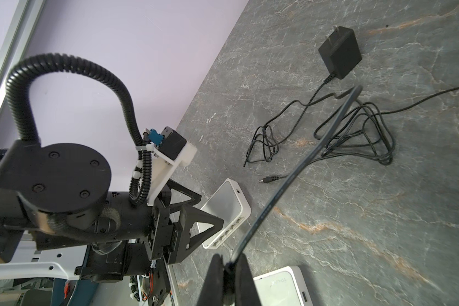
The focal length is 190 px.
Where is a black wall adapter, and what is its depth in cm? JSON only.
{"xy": [339, 53], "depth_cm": 23.5}
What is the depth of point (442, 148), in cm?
17.3
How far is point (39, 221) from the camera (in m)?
0.141
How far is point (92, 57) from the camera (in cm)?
47.8
